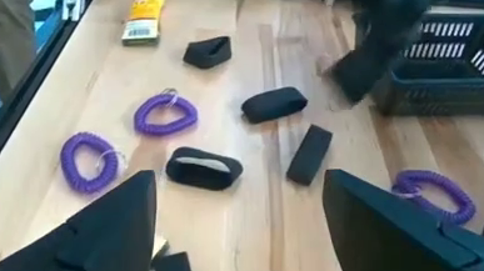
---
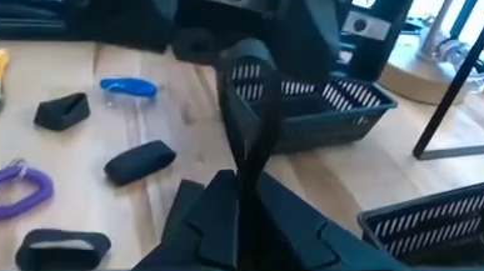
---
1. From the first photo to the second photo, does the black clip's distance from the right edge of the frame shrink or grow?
grow
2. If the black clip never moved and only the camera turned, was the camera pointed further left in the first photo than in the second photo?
yes
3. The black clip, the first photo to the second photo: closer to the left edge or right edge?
left edge
